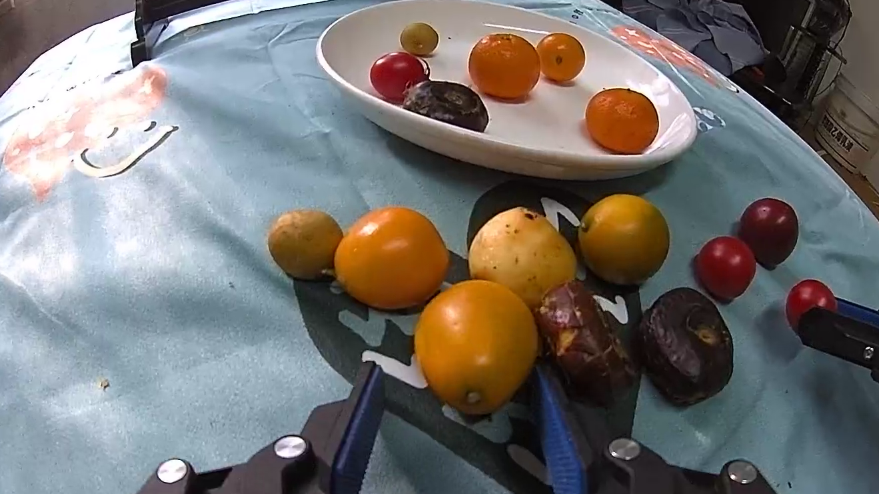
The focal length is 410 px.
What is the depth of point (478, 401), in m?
0.108
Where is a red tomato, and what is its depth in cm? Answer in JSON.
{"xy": [724, 265], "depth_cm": 16.1}
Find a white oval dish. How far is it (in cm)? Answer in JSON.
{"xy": [357, 37], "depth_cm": 25.4}
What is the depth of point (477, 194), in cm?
18.9
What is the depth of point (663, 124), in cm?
24.2
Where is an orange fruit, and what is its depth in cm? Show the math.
Pixel: (390, 259)
Endpoints: (354, 298), (430, 222)
Size in the image = sqrt((430 - 354)^2 + (298 - 222)^2) = 107 px
Actual size: about 3.7 cm
Depth = focal length * actual size / size in the image = 410 * 3.7 / 107 = 14.2 cm
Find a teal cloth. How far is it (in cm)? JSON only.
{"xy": [116, 325], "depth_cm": 12.0}
